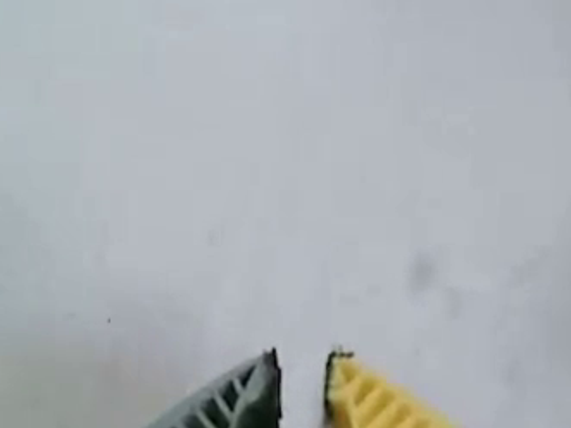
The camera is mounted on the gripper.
> distance from the spot at column 211, row 73 to the spot at column 527, row 282 (cm)? Return JSON.
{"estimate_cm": 13.1}
> Distance from camera to the spot at column 35, row 132 minus distance to the spot at column 328, row 346: what is it (cm)? Return JSON.
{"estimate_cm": 5.4}
> Between the spot at column 416, row 425 and the spot at column 211, row 73, which is at greater depth? Return JSON.
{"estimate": "spot at column 211, row 73"}
